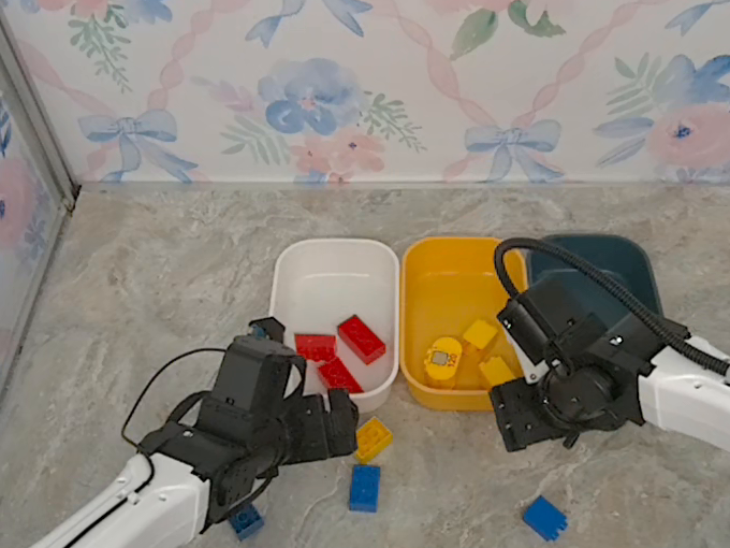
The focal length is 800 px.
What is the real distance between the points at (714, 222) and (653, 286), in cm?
23.5
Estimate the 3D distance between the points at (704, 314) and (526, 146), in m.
0.357
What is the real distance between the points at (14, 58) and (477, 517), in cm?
83.8
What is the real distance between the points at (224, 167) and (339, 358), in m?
0.397
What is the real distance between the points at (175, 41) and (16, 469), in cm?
57.5
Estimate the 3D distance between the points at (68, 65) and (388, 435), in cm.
66.9
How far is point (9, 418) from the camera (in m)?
0.991
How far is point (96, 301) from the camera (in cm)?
109.7
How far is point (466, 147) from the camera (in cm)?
122.0
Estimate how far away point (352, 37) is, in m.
1.068
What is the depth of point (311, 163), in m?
1.236
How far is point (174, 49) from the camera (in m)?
1.083
